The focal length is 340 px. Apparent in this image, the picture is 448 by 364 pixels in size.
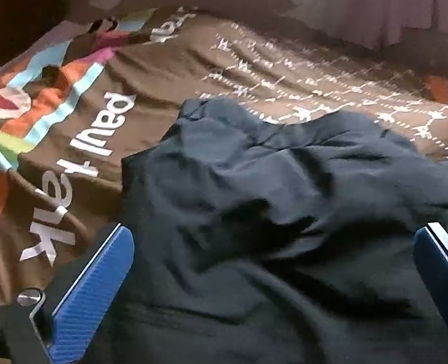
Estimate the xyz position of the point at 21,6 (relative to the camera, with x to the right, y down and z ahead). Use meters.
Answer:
(-0.623, -0.475, 0.755)

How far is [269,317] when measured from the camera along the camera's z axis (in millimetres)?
186

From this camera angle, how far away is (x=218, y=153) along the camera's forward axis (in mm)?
252

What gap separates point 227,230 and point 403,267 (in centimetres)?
11.9

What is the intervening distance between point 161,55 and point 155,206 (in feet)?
1.778

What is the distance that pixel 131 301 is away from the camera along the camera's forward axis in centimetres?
18.0

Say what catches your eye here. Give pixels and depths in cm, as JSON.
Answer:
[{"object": "large dark navy padded jacket", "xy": [323, 241], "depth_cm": 20.7}]

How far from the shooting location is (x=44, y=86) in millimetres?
574

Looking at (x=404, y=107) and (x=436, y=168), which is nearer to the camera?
(x=436, y=168)

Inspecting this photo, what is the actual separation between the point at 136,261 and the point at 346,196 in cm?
14.6

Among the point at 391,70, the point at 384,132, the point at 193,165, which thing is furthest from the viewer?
the point at 391,70

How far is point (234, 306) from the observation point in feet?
0.615

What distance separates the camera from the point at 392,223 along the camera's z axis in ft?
0.694

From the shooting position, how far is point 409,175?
0.236 metres

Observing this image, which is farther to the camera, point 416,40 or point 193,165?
point 416,40

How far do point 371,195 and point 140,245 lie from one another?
161 millimetres

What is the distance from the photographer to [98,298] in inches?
3.76

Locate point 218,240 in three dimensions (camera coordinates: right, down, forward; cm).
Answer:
(-0.4, 3.7, 20.9)
